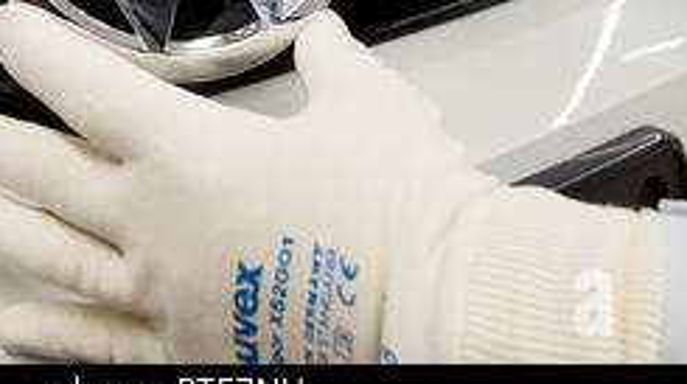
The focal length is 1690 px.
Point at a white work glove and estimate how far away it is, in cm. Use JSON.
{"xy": [276, 222], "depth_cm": 51.3}
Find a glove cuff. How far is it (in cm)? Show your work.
Location: (562, 284)
Edge pixels: (466, 290), (663, 276)
Apparent size = sqrt((663 - 466)^2 + (290 - 276)^2) = 197 px
Physical size ≈ 5.7 cm
Depth = focal length * physical size / apparent size = 1690 * 5.7 / 197 = 48.9 cm
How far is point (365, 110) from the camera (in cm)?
53.4
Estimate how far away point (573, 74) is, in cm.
68.8
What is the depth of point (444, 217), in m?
0.513
